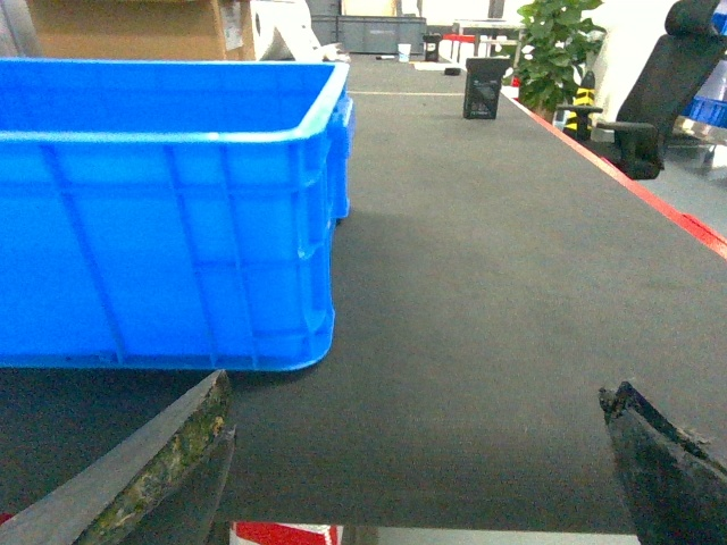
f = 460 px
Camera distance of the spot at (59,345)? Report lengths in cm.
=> around 31.0 cm
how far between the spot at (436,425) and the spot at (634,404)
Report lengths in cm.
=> around 21.1 cm
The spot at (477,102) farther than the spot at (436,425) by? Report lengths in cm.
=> around 79.1 cm
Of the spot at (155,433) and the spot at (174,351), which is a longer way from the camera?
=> the spot at (174,351)
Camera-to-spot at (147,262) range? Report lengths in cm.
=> around 27.5 cm
